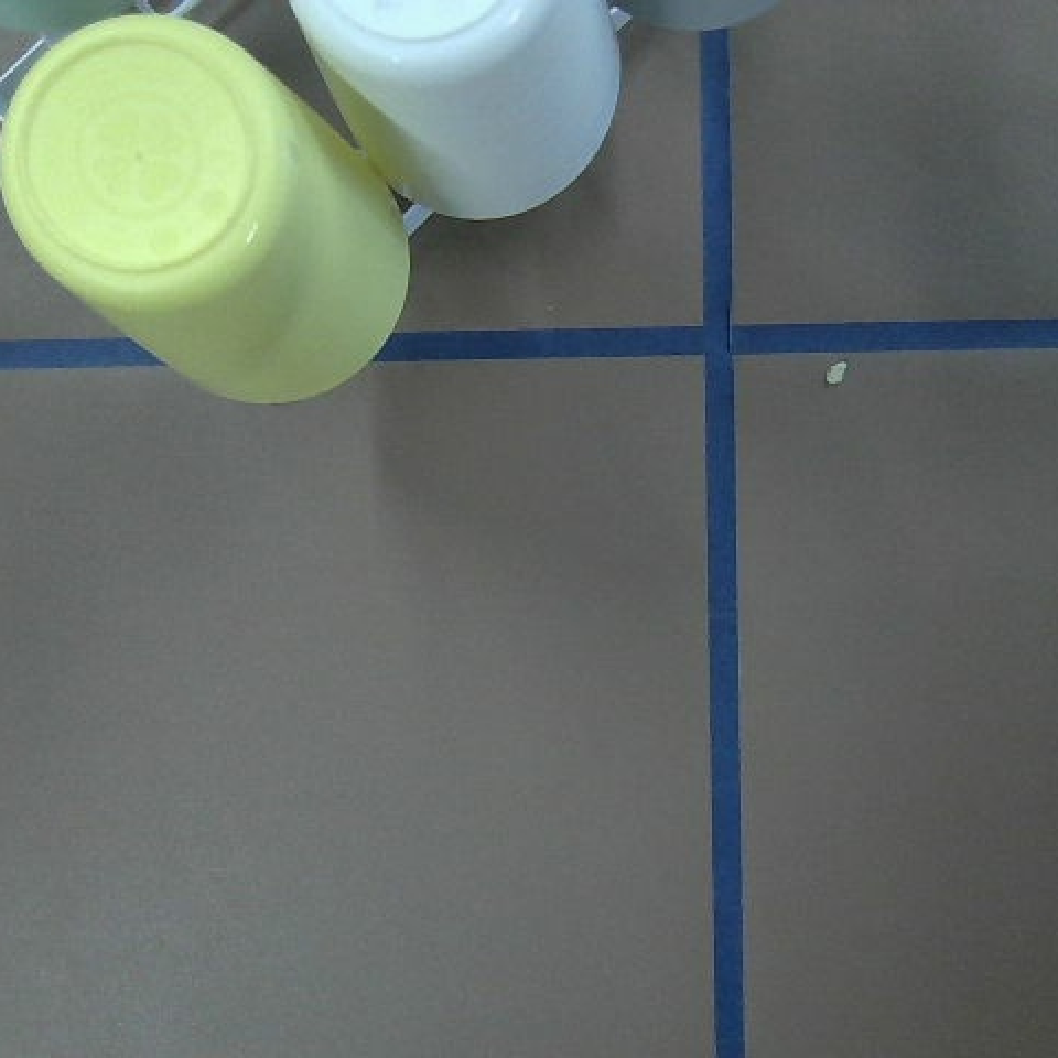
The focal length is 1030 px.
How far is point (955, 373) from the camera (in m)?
0.34
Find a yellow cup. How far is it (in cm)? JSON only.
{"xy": [175, 188], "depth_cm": 19.2}
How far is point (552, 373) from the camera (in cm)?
34.7
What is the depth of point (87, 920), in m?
0.35
